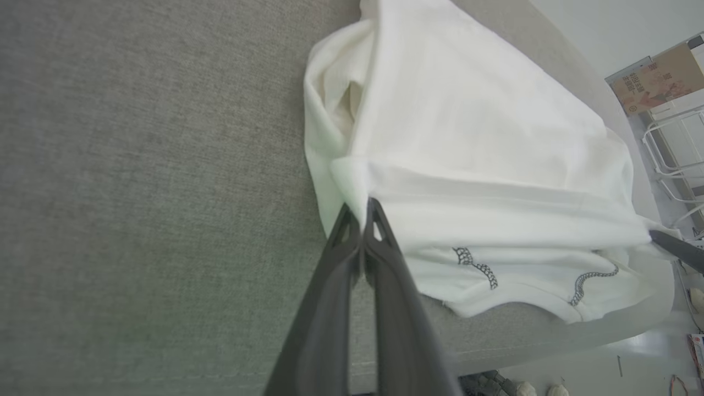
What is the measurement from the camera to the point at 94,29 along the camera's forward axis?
3.89 inches

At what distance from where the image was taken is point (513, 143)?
0.232 m

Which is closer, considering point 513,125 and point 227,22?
point 227,22

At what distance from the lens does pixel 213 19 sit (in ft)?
0.420

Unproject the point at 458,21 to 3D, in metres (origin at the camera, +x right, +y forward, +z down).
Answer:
(0.092, 0.226, -0.142)

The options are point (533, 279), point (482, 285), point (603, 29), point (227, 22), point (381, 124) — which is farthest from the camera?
point (603, 29)

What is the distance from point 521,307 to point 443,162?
15.2 centimetres

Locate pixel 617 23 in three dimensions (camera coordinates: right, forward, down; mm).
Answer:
(1109, 1056, -688)

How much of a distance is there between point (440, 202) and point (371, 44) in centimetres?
11.0

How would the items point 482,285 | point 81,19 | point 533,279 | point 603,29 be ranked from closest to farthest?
point 81,19
point 482,285
point 533,279
point 603,29

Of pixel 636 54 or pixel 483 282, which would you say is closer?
pixel 483 282

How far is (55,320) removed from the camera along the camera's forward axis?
0.255ft

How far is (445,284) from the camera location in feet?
0.597

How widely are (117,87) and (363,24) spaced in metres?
0.135

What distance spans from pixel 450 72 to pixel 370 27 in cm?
7.5

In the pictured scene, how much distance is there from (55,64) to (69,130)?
26 millimetres

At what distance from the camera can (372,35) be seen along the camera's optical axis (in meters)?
0.171

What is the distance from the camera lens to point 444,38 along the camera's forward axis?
21.3cm

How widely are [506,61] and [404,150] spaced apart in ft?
0.565

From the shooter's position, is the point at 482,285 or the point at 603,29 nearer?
the point at 482,285

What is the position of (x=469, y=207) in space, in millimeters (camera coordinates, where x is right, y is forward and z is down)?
(83, 189, 13)

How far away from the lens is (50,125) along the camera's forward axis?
0.284ft

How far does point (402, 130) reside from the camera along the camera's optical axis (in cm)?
17.0
